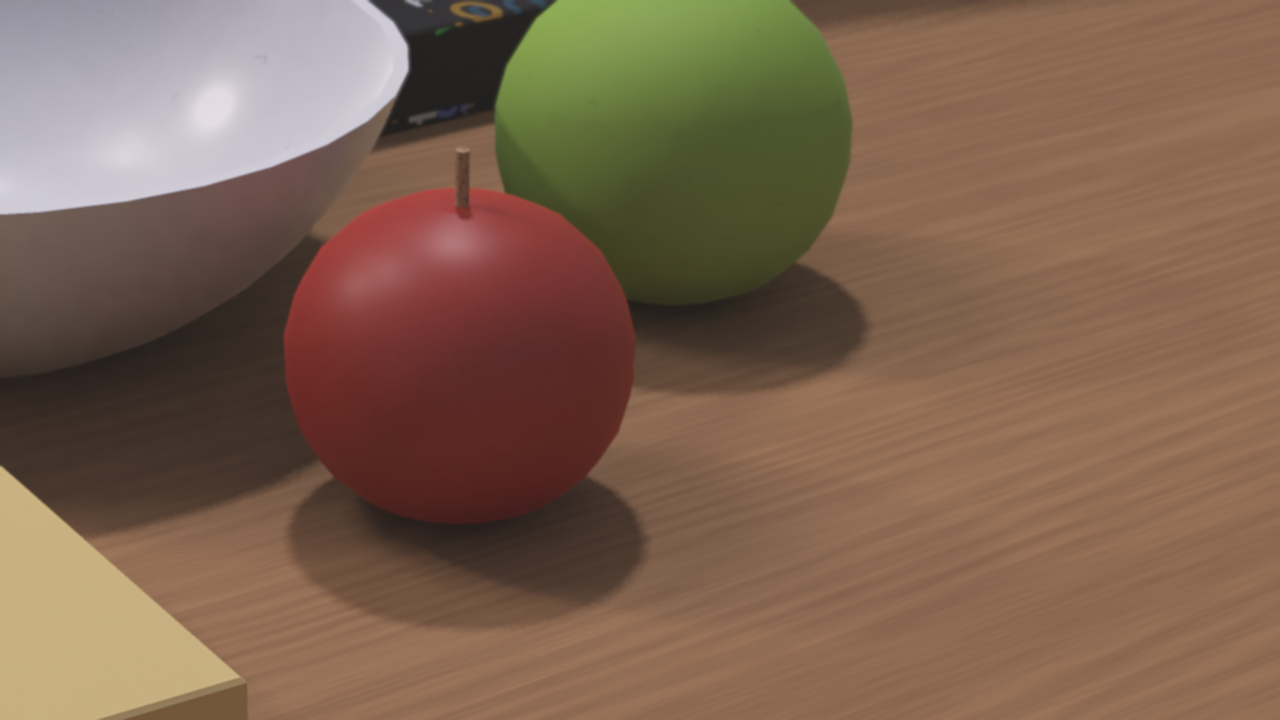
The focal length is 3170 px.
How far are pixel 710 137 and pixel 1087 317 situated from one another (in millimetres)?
96

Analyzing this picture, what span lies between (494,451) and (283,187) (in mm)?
80

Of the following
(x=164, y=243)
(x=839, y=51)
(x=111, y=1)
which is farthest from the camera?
(x=839, y=51)

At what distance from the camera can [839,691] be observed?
1.685ft

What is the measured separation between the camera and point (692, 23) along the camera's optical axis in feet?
2.049

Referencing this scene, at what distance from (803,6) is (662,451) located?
11.10 inches

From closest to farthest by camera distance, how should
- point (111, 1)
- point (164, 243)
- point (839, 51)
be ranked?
point (164, 243) < point (111, 1) < point (839, 51)

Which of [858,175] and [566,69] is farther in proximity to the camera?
[858,175]

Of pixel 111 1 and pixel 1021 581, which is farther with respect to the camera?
pixel 111 1

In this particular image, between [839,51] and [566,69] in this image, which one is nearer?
[566,69]

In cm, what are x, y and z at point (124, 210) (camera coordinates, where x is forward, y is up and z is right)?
(55.9, 2.6, -9.1)

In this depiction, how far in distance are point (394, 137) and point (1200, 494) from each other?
9.47 inches

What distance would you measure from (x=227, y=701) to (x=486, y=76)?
0.328 metres

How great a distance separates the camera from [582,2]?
2.089 ft

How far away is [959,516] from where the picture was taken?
0.573 metres

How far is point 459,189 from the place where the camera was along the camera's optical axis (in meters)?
0.547

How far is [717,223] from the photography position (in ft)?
2.046

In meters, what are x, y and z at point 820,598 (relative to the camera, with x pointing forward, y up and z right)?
(0.543, -0.041, 0.031)

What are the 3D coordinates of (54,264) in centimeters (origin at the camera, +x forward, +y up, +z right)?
(56.2, 1.7, -10.4)

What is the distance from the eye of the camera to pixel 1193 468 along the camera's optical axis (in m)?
0.595

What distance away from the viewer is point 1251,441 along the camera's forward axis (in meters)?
0.607

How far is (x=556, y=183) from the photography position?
628 mm

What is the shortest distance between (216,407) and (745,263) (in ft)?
0.360
